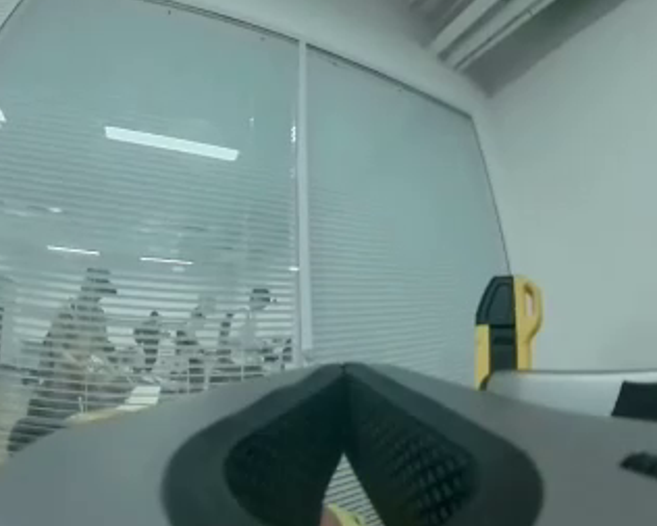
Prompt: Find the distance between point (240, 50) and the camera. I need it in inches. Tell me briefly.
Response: 37.5 inches, roughly.

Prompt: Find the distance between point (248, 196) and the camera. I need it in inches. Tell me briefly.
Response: 34.1 inches, roughly.

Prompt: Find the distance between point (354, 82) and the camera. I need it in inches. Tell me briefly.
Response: 46.8 inches, roughly.

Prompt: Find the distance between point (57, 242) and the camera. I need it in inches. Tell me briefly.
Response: 23.9 inches, roughly.

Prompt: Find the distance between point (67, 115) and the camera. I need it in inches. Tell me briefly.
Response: 25.5 inches, roughly.

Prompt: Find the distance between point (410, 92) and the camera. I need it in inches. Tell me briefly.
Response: 54.0 inches, roughly.

